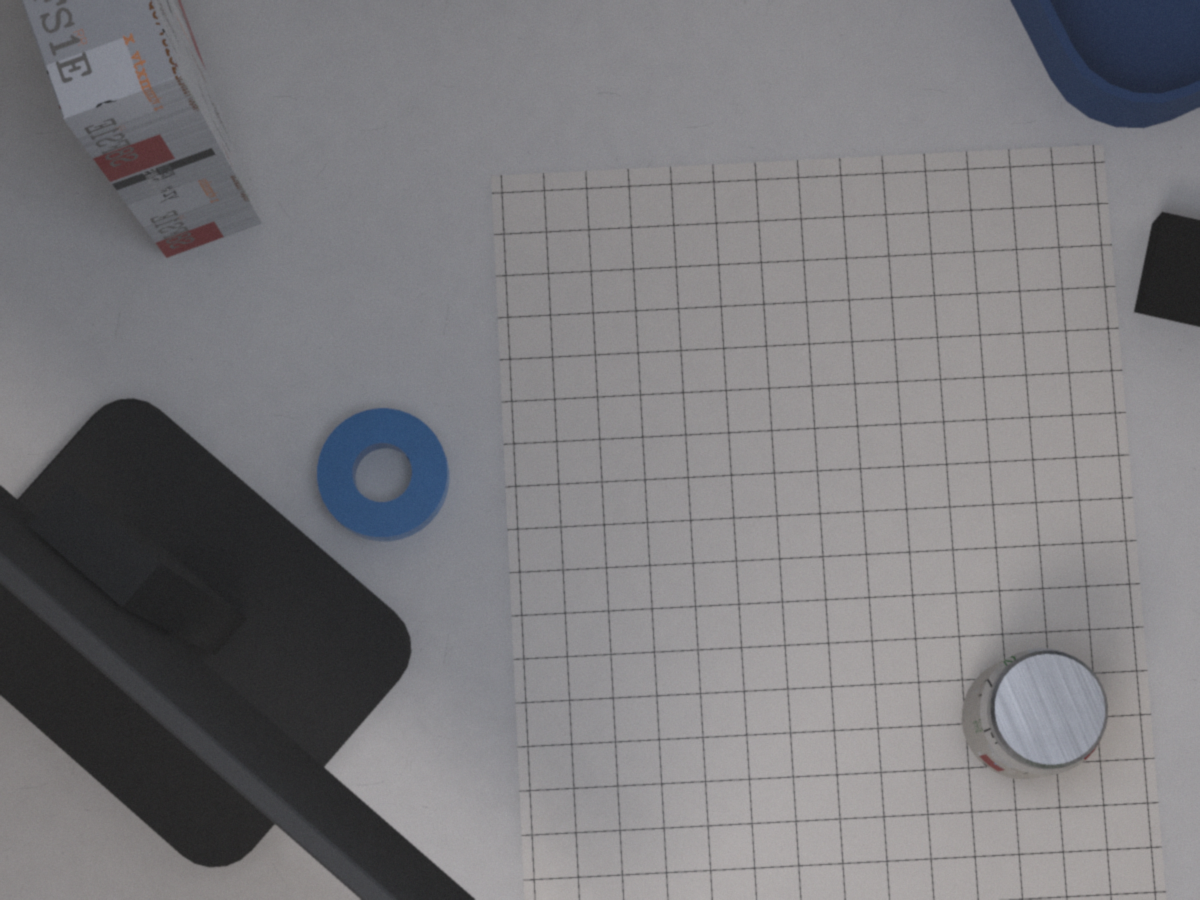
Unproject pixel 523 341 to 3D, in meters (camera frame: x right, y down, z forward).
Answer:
(-0.042, -0.059, 1.428)

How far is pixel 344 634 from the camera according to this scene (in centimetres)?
139.5

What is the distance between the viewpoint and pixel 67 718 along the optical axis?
4.556 feet

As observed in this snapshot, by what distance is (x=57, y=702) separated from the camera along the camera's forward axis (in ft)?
4.560

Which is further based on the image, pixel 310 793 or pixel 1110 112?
pixel 1110 112

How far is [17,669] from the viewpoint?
1393 millimetres

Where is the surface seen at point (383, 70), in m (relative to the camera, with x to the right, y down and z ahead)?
(-0.120, -0.211, 1.453)

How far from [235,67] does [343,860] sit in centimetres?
68.2

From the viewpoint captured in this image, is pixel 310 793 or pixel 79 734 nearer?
pixel 310 793

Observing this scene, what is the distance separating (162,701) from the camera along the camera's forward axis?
2.916 feet

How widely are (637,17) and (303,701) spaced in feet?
1.379

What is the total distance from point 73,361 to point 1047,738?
1.837ft

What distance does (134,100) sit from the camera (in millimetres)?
1176

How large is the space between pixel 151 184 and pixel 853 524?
1.358 ft

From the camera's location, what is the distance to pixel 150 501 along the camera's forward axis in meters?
1.406

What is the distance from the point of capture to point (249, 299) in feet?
4.703

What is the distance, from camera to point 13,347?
143.0 cm

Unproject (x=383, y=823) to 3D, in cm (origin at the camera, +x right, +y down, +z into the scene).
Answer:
(-10.1, 17.5, 122.5)

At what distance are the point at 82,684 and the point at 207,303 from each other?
8.57 inches

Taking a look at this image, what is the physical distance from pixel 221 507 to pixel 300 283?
13.2 cm
